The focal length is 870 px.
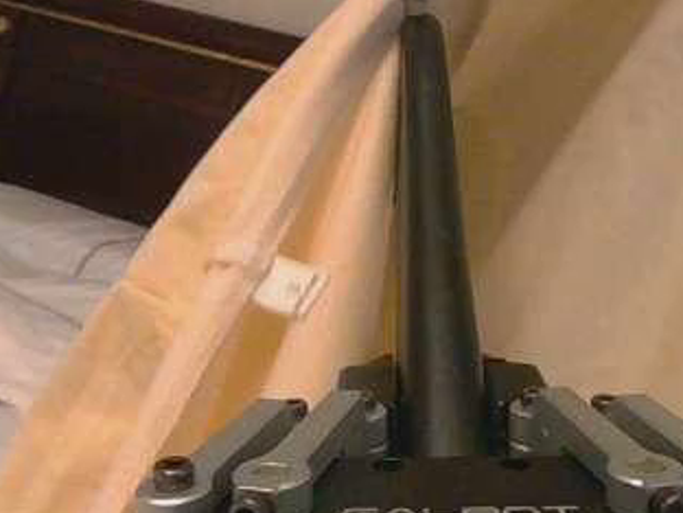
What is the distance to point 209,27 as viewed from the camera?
2.020 meters

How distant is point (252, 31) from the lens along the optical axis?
6.528ft

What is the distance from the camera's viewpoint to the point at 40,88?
2.169 metres

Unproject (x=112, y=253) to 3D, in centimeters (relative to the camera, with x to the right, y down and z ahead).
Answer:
(-42.8, -0.9, 165.4)

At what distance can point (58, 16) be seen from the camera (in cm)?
214.8

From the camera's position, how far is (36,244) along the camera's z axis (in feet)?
5.402

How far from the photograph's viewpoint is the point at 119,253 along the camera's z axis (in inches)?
65.26

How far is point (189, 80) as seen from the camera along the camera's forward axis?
2.039 meters

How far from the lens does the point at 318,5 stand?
1996mm

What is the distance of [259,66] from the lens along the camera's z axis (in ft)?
6.503
